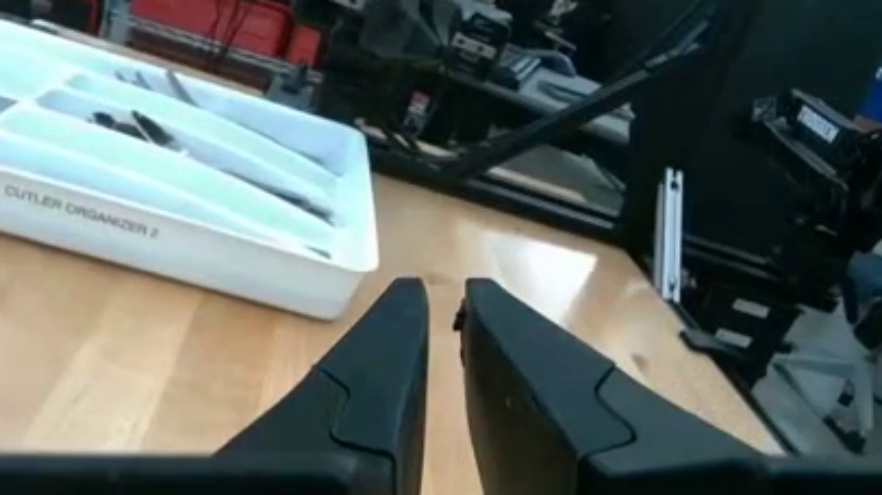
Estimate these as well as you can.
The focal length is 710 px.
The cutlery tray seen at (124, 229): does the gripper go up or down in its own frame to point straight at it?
Down.

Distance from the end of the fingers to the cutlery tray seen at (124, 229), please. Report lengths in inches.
Approx. 13.8 in.

